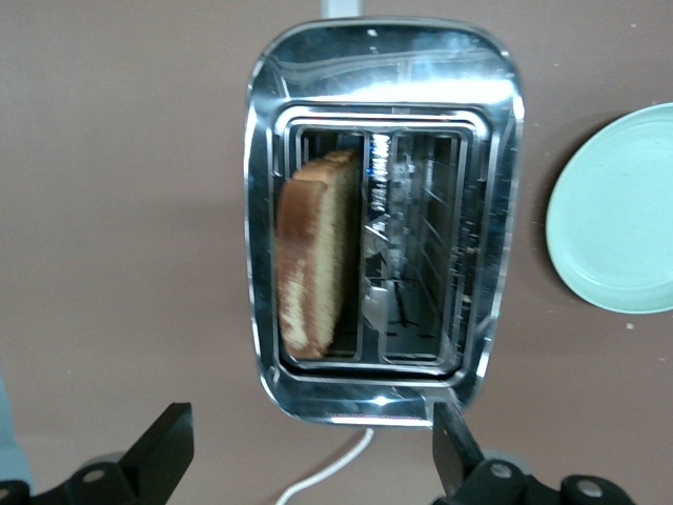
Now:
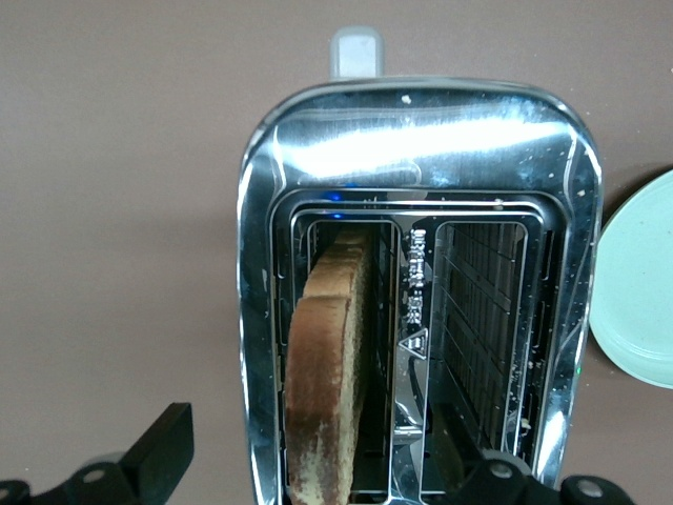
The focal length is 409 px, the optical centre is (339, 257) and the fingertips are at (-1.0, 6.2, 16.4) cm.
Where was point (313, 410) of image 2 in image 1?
[296, 250]
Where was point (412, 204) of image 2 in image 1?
[379, 117]
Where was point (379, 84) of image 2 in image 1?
[352, 21]
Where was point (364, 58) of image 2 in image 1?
[348, 5]
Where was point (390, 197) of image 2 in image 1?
[361, 111]
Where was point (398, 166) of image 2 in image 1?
[365, 85]
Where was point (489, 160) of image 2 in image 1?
[434, 81]
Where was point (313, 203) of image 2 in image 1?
[303, 115]
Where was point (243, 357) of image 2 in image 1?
[248, 236]
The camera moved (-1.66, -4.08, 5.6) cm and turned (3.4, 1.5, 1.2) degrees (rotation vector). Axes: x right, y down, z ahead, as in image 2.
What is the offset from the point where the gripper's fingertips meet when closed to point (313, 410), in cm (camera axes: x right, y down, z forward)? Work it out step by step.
Match in image 1: (296, 250)
Lens distortion: small
With the camera's turn undone = (296, 250) rotated by (-3.4, -1.5, -1.2) degrees = (285, 275)
Parallax in y = 275 - 410 = -135 px
Pixels from centre = 275 - 257 = 18 px
Depth = (focal length * move down - pixels from centre * move ahead) / parallax = (409 * (-4.08) - 18 * 5.6) / (-135) = (-1668.72 - 100.8) / (-135) = -1769.52 / (-135) = 13.1 cm
Right of the camera = (x - centre x) * depth / focal length = (313 - 339) * 13.1 / 409 = -0.8 cm
Down from the camera = (y - centre y) * depth / focal length = (410 - 257) * 13.1 / 409 = 4.9 cm
Offset = (right, down, depth) - fingertips = (-0.8, 4.9, 13.1) - (-1.0, 6.2, 16.4) = (0.2, -1.3, -3.3) cm
Would closing now pinch that exact spot? maybe
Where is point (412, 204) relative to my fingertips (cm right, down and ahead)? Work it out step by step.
Match in image 1: (379, 117)
Lens distortion: small
With the camera's turn undone = (379, 117) rotated by (-3.4, -1.5, -1.2) degrees = (365, 143)
Parallax in y = 143 - 204 = -61 px
Pixels from centre = 143 - 257 = -114 px
Depth = (focal length * move down - pixels from centre * move ahead) / parallax = (409 * (-4.08) - (-114) * 5.6) / (-61) = (-1668.72 - (-638.4)) / (-61) = -1030.32 / (-61) = 16.9 cm
Right of the camera = (x - centre x) * depth / focal length = (412 - 339) * 16.9 / 409 = 3.0 cm
Down from the camera = (y - centre y) * depth / focal length = (204 - 257) * 16.9 / 409 = -2.2 cm
Offset = (right, down, depth) - fingertips = (3.0, -2.2, 16.9) - (-1.0, 6.2, 16.4) = (4.0, -8.4, 0.5) cm
Would closing now pinch that exact spot? no
